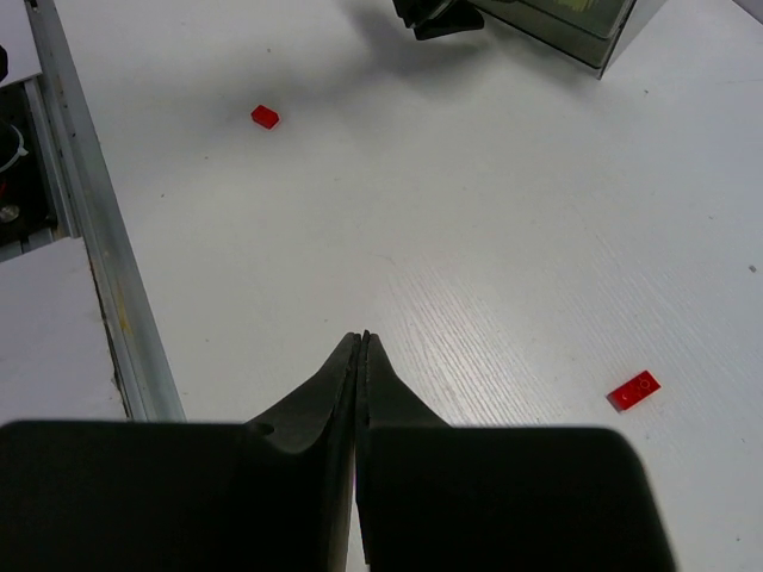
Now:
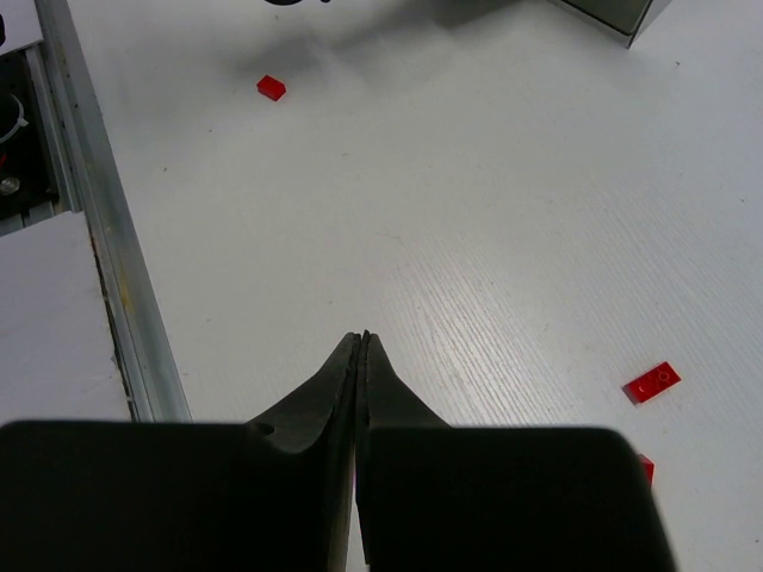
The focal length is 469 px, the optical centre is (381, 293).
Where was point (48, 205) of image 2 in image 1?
[47, 232]
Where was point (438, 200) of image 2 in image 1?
[426, 222]
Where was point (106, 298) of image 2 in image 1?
[105, 321]
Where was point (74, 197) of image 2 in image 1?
[73, 223]
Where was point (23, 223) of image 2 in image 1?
[22, 249]
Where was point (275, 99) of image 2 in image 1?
[269, 127]
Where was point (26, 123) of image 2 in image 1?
[26, 152]
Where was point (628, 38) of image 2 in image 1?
[599, 71]
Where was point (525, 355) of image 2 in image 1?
[513, 368]
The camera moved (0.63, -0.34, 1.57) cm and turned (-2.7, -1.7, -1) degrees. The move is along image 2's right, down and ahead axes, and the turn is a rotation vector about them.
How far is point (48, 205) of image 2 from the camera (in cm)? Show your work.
In image 1: (47, 232)
Lens distortion: small
With the camera's turn undone = (47, 232) rotated by (2.7, 1.7, 1) degrees = (66, 205)
Disparity in x = 66 − 48 = 18 px
Pixels from centre = 66 − 381 = -315 px
Depth = (focal length × move right − pixels from centre × move ahead) ÷ disparity = (469 × 0.63 − (-315) × 1.57) ÷ 18 = (295.47 − (-494.55)) ÷ 18 = 790.02 ÷ 18 = 43.9 cm
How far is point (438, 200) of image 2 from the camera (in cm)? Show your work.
In image 1: (426, 222)
Lens distortion: small
With the camera's turn undone = (426, 222) rotated by (2.7, 1.7, 1) degrees = (442, 200)
Disparity in x = 442 − 438 = 4 px, too small to triangulate
Depth by eye ≈ 40.8 cm
